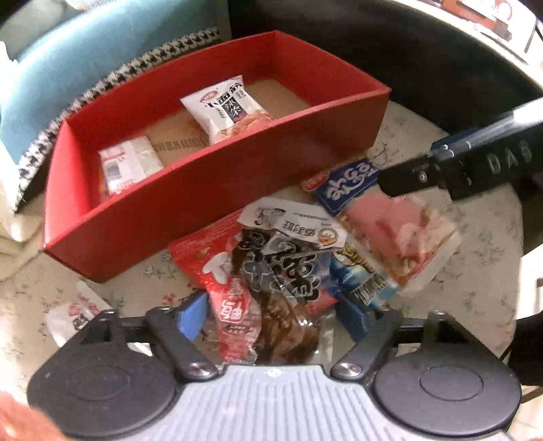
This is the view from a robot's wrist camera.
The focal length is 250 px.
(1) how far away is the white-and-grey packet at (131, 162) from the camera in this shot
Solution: Approx. 0.211 meters.
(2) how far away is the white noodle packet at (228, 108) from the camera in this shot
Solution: Approx. 0.212 meters.
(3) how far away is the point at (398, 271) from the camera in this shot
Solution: Approx. 0.148 meters.
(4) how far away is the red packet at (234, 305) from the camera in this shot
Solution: Approx. 0.144 meters.
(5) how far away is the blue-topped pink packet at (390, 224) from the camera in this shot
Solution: Approx. 0.161 meters.
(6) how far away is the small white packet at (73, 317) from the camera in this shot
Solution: Approx. 0.141 meters.
